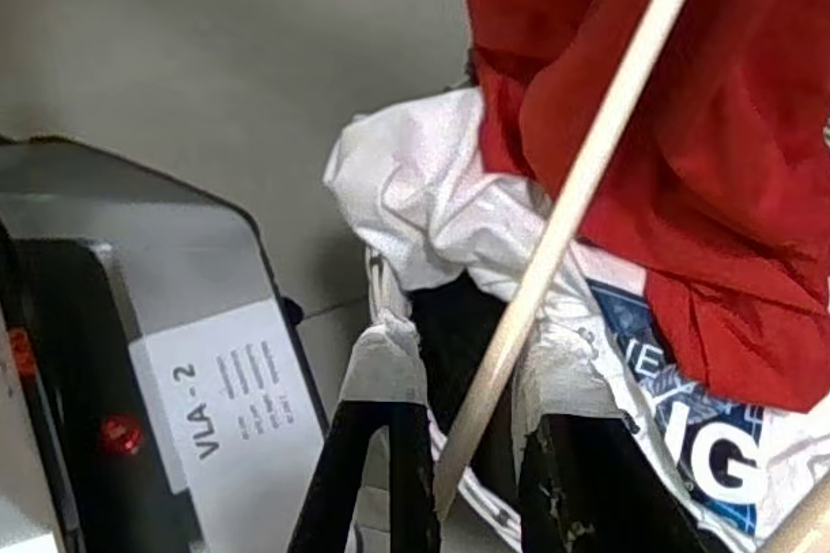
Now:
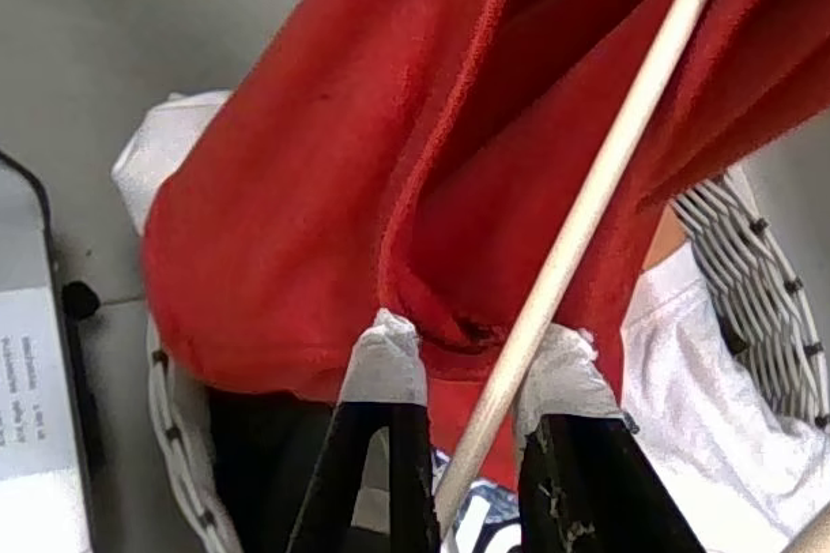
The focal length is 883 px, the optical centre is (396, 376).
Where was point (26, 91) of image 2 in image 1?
[194, 154]
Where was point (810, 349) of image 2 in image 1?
out of view
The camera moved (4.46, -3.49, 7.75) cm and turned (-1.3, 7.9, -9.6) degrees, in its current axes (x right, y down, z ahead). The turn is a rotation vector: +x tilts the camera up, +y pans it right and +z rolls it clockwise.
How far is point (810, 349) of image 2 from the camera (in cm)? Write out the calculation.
In image 1: out of view, so can't triangulate
Estimated depth ≈ 50.1 cm
